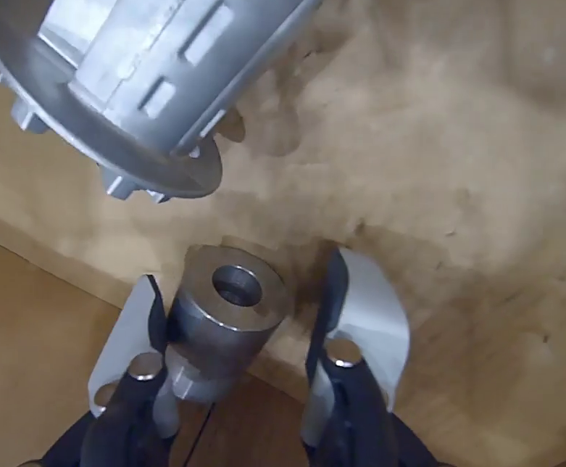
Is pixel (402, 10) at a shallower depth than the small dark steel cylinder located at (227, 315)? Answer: Yes
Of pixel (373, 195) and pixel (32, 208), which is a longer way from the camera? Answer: Pixel (32, 208) is deeper.
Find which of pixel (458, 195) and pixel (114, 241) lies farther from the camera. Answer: Pixel (114, 241) is farther.
